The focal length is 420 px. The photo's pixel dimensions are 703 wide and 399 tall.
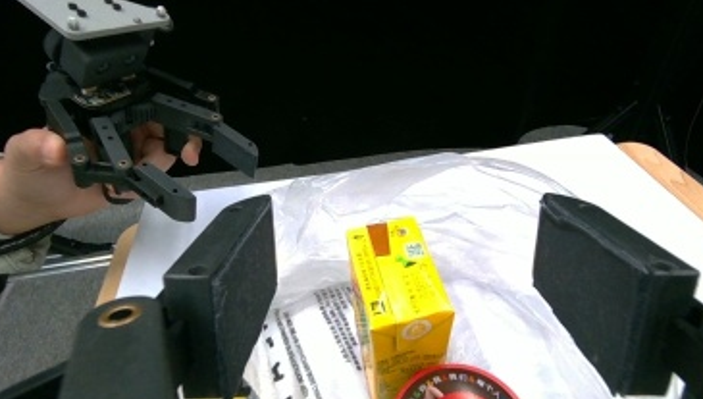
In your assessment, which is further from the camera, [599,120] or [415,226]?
[599,120]

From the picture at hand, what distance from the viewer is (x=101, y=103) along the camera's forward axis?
27.3cm

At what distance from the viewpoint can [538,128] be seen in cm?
136.9

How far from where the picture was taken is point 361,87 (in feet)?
3.936

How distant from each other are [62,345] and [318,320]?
1074 millimetres

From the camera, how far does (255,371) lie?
24.7 cm

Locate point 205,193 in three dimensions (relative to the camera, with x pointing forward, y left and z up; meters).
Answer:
(0.427, 0.146, 0.006)

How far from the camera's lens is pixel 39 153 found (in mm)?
262

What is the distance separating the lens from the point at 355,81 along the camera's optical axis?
118.5 cm

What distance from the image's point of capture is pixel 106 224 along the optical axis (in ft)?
4.521

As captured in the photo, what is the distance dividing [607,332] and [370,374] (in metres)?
0.172

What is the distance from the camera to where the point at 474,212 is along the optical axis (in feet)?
0.921

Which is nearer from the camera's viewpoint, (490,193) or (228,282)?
(228,282)

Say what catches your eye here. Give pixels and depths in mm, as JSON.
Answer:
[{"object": "carton", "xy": [399, 299], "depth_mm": 196}]

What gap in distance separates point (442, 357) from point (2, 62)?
4.088ft

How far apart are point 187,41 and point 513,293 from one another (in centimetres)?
103.3

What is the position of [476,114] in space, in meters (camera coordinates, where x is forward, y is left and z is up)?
(1.307, -0.398, 0.269)

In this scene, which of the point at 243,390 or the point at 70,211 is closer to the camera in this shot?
the point at 243,390
